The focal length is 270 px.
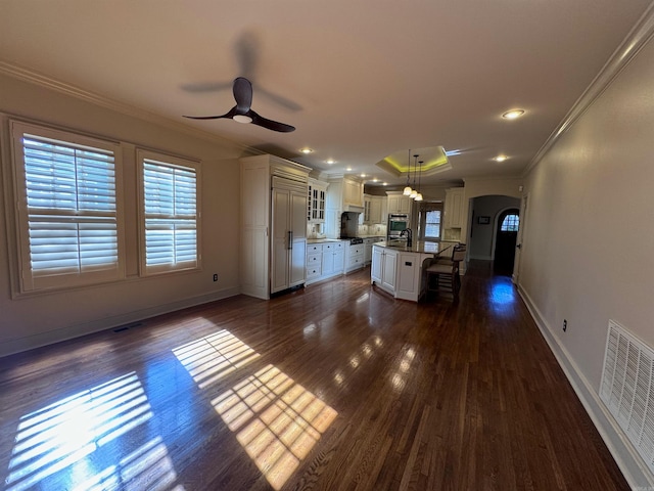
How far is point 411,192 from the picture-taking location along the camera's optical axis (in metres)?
5.87

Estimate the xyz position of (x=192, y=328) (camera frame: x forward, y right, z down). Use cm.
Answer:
(331, -164, 102)

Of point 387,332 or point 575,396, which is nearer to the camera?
point 575,396

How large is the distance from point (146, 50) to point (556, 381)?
435 cm

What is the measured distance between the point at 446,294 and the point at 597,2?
4469mm

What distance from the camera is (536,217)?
4.43 meters

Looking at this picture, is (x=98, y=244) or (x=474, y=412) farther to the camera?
(x=98, y=244)

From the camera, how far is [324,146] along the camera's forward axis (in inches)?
179

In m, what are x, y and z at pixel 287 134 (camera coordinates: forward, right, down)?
(3.94, -0.57, -1.62)

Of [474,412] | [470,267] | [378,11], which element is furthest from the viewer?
[470,267]

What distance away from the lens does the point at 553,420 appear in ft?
6.20

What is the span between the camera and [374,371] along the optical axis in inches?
97.1

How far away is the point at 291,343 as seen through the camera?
9.87 feet

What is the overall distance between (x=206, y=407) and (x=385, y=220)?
7.70 meters

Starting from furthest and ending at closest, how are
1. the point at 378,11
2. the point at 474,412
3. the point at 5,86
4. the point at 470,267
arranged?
the point at 470,267, the point at 5,86, the point at 474,412, the point at 378,11

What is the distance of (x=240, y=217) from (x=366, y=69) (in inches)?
127

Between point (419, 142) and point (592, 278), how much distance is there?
2.77 meters

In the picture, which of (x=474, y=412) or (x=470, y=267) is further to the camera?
(x=470, y=267)

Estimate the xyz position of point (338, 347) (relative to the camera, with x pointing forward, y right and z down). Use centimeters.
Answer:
(293, 13, 110)

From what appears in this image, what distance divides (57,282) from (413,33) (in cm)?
389

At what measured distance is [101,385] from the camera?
7.07 ft

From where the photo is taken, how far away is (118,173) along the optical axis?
10.2ft

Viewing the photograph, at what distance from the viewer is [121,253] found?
3.21 metres
